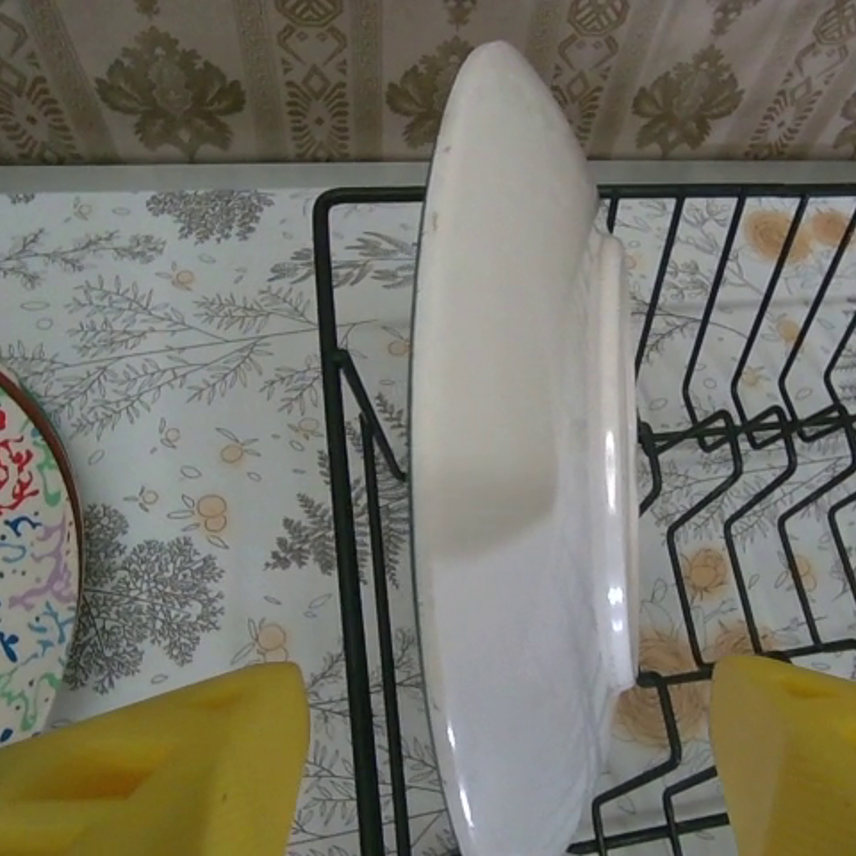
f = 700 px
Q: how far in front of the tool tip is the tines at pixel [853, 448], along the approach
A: 22.4 centimetres
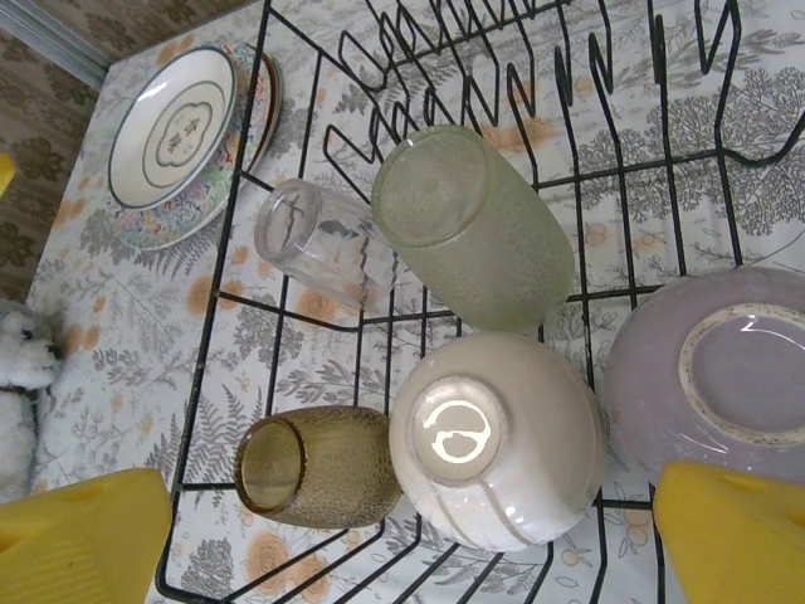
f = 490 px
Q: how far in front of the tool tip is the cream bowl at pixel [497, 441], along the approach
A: 9.8 centimetres
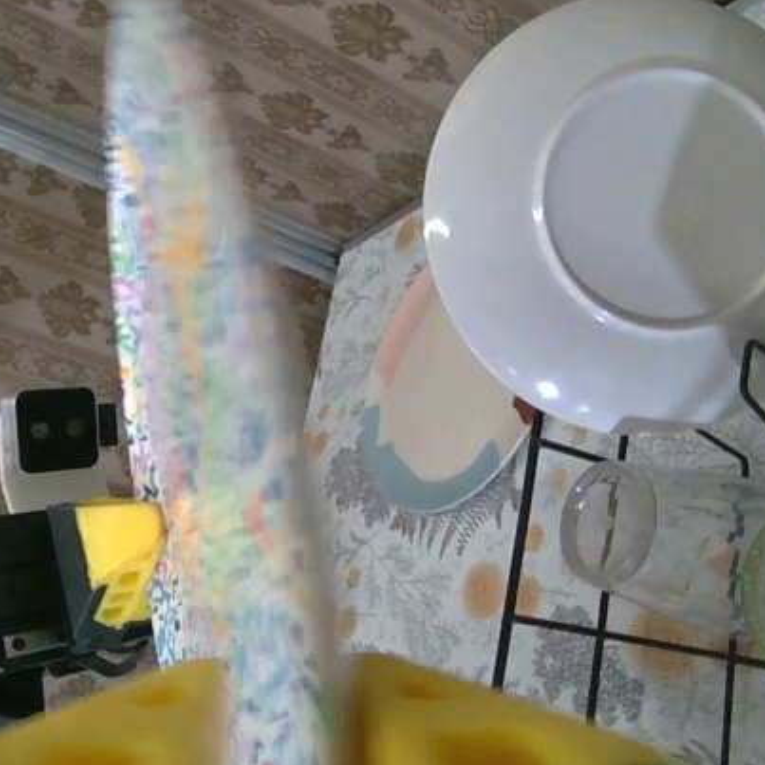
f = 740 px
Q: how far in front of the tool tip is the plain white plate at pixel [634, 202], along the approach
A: 24.8 centimetres
